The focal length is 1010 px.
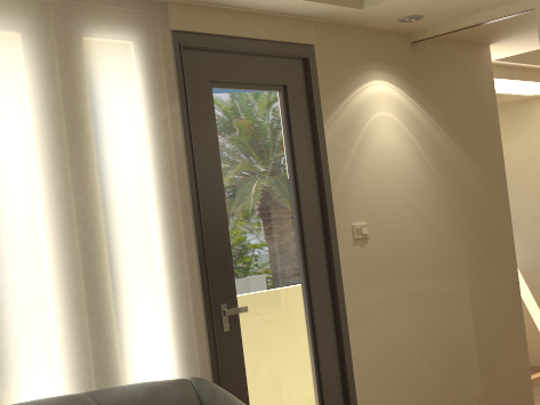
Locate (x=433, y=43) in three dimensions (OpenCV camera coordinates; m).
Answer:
(1.04, -1.01, 6.38)

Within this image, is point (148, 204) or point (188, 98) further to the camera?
point (188, 98)

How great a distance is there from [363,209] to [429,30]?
4.00 feet

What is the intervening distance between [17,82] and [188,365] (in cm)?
146

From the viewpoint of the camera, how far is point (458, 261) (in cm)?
630

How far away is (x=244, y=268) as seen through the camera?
16.7ft

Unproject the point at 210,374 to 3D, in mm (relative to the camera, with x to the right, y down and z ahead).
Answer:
(-273, 803, 4753)

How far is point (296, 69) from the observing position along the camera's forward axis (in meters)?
5.48

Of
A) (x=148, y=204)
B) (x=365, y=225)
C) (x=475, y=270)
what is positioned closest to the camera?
(x=148, y=204)

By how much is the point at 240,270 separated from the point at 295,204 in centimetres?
53

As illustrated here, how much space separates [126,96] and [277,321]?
1.41 meters

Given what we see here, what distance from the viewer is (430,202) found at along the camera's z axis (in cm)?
616

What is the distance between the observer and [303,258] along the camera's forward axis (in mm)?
5364

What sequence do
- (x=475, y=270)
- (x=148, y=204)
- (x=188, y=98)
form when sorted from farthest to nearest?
(x=475, y=270), (x=188, y=98), (x=148, y=204)

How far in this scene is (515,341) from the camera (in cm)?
666

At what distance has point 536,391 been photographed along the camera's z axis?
7.92m

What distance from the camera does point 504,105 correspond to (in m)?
9.42

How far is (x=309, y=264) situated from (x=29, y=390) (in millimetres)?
1772

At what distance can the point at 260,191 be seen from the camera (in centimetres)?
523

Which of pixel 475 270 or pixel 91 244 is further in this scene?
pixel 475 270

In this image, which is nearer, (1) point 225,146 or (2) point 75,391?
(2) point 75,391

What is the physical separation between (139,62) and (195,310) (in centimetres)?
117

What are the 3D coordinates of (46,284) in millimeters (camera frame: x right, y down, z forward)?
(-900, 334, 4208)
